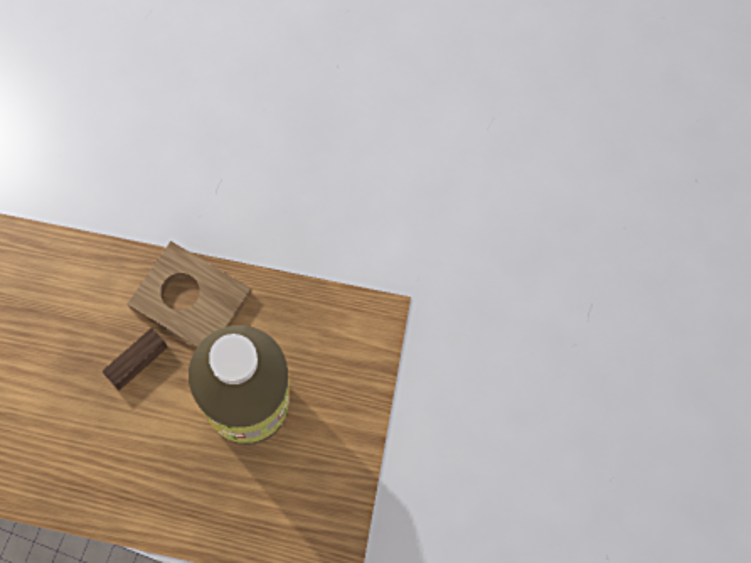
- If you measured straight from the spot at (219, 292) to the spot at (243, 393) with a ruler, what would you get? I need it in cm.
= 17.8
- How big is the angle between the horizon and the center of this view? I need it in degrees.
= 72
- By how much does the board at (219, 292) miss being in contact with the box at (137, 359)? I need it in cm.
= 0.6
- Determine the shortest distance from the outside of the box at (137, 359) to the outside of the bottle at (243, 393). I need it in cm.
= 4.8
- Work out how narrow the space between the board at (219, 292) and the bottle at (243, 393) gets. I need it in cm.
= 1.5
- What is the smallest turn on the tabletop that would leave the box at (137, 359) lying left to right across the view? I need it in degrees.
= 45
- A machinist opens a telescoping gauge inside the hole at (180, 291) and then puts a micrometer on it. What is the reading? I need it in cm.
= 3.3
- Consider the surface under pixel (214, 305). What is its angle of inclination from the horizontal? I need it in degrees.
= 0
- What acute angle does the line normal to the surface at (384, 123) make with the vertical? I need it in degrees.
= 0
